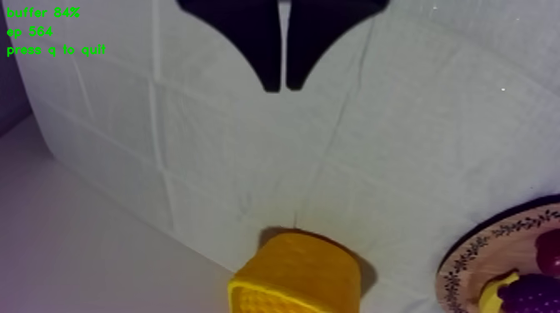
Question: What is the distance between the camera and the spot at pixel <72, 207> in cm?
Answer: Depth: 66.9 centimeters.

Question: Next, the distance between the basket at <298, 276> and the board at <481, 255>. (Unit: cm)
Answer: Roughly 21.9 centimeters.

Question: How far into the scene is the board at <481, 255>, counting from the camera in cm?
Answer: About 30.3 centimeters.

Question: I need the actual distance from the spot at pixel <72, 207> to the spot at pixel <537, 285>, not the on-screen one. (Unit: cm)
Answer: Just about 89.5 centimeters.

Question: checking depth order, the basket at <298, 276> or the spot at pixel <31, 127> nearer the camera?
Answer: The basket at <298, 276> is nearer the lens.

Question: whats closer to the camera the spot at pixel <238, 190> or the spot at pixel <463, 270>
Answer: The spot at pixel <463, 270> is in front.

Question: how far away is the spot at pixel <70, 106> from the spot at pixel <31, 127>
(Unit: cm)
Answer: It's about 51.5 centimeters.

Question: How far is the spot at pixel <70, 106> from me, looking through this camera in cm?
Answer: It's about 52.9 centimeters away.

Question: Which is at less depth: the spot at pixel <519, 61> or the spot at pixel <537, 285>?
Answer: The spot at pixel <519, 61> is closest.

